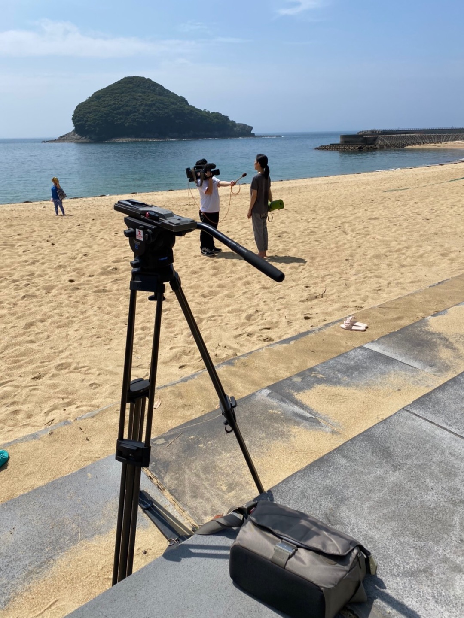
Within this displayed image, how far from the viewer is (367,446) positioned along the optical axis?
229 centimetres

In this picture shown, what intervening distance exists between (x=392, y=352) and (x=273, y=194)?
13772mm

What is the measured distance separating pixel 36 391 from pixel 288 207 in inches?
390

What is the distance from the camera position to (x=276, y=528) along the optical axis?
1.48 m

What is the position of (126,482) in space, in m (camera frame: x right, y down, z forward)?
(-0.36, 0.59, 1.62)

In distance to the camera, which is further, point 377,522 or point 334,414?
point 334,414

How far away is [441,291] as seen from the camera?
5172mm

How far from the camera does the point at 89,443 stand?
2.85 m

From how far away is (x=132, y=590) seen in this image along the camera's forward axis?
149 centimetres

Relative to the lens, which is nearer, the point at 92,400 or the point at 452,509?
the point at 452,509

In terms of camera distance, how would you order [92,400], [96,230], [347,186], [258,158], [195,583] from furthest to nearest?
[347,186]
[96,230]
[258,158]
[92,400]
[195,583]

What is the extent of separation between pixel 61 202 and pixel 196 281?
8.11 m

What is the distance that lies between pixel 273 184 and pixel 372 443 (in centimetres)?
2112

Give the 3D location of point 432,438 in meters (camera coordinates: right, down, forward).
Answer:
(0.99, 0.64, 2.34)

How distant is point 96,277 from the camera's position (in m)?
6.68

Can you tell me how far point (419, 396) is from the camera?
294cm

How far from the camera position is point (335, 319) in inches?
192

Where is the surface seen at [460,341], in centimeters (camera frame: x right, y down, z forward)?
(178, 26, 371)

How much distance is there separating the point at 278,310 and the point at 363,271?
6.07 ft

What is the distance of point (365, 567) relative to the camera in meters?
1.49

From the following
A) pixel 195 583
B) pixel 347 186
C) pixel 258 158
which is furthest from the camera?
pixel 347 186

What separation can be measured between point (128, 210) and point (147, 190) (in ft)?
81.1

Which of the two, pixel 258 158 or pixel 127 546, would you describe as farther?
pixel 258 158
